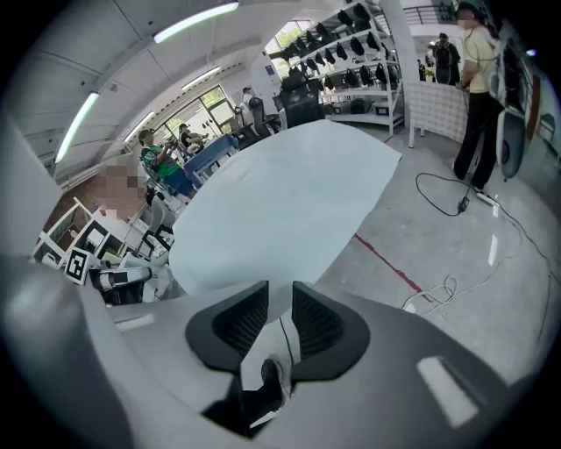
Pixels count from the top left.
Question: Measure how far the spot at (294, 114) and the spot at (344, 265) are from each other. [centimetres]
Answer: It comes to 170.5 cm.

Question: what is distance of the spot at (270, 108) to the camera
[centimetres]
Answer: It's 453.1 cm away.

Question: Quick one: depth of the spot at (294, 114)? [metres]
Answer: The spot at (294, 114) sits about 1.368 m away.

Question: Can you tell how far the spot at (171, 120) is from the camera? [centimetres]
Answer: The depth is 358.0 cm.

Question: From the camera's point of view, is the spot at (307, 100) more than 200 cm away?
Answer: no

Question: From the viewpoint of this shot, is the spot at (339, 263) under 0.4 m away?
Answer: no

